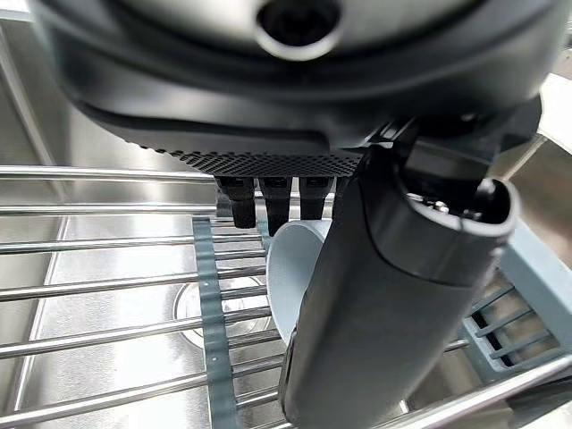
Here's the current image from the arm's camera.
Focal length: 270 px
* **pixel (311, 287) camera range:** 8.0 cm
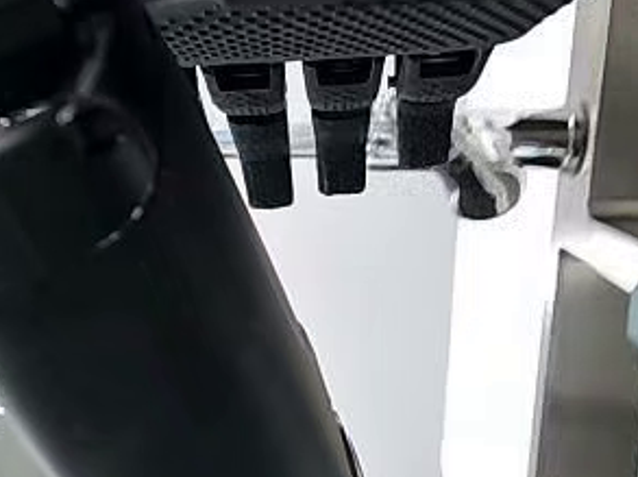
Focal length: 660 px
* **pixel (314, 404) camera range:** 7.3 cm
